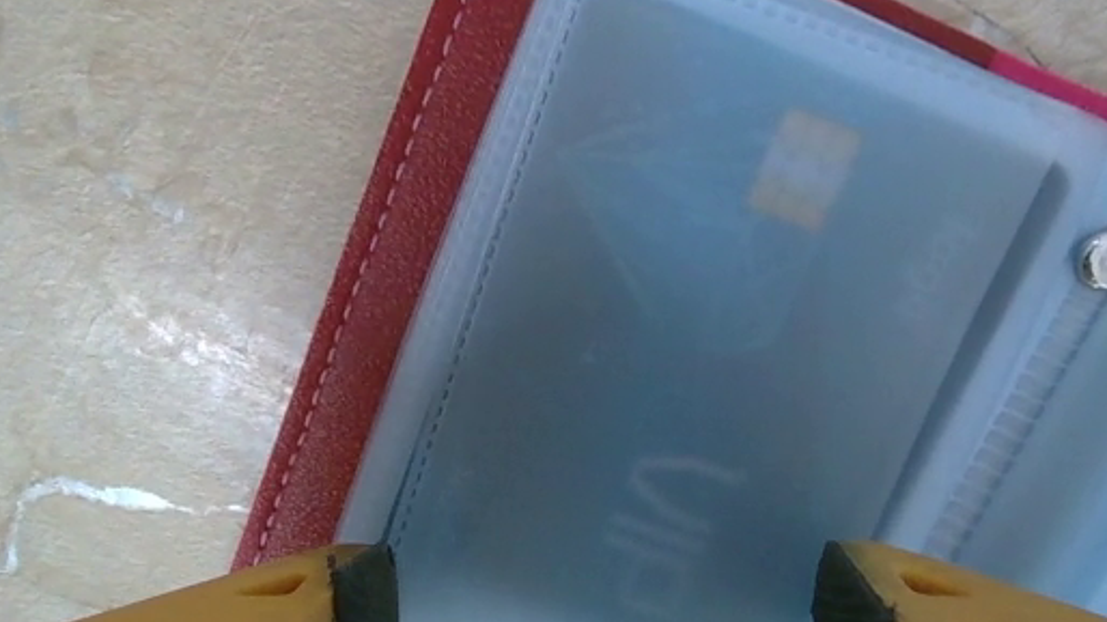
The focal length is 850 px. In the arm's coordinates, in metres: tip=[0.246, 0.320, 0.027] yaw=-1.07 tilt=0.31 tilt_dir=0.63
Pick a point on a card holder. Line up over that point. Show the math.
Card holder: at (754, 313)
Going straight down, the gripper lands at: (608, 532)
Offset right in the image ≈ 0.018 m
Offset up in the image ≈ 0.028 m
Image right, in the arm's axes = (cos(yaw), sin(yaw)) = (cos(-1.07), sin(-1.07)) = (0.480, -0.877)
Image up, in the arm's axes = (-sin(yaw), cos(yaw)) = (0.877, 0.480)
Move = offset right * image right + offset up * image up = 0.018 * (0.480, -0.877) + 0.028 * (0.877, 0.480) = (0.033, -0.002) m
New position = tip + move = (0.246, 0.320) + (0.033, -0.002) = (0.279, 0.318) m
Distance to move = sqrt(0.033^2 + (-0.002)^2) = 0.033 m
Lined up before moving (within 0.02 m)? 0.033 >= 0.02, so no
